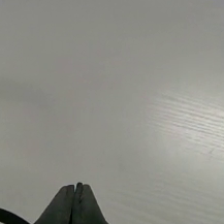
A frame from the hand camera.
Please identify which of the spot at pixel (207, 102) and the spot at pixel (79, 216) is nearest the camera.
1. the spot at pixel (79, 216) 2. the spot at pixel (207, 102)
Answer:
1
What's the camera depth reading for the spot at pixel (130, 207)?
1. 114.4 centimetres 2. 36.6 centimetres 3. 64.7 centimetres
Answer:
2
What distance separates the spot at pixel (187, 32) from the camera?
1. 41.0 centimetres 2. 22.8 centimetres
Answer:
1
